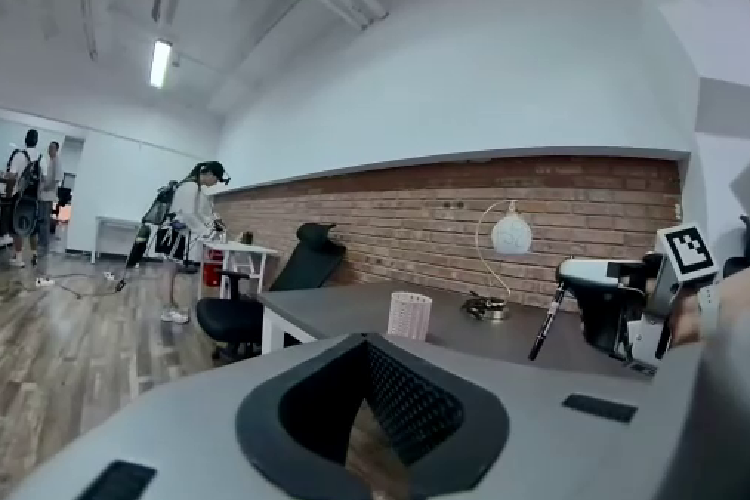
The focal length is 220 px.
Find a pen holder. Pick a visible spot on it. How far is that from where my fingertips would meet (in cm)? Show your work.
Where the fingertips would meet: pixel (376, 322), depth ~ 11.0 cm
Pen holder: pixel (407, 317), depth ~ 42.4 cm
Ahead = object depth - fingertip depth = 42.4 - 11.0 = 31.4 cm
Right of the fingertips ~ 8.6 cm
Down from the fingertips ~ 14.3 cm
Total distance = sqrt(ahead**2 + right**2 + down**2) = sqrt(31.4**2 + 8.6**2 + 14.3**2) = 35.6 cm
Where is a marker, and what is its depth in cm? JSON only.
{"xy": [546, 324], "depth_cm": 21.4}
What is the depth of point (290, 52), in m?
2.35
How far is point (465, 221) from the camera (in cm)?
108.5
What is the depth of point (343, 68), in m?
1.69
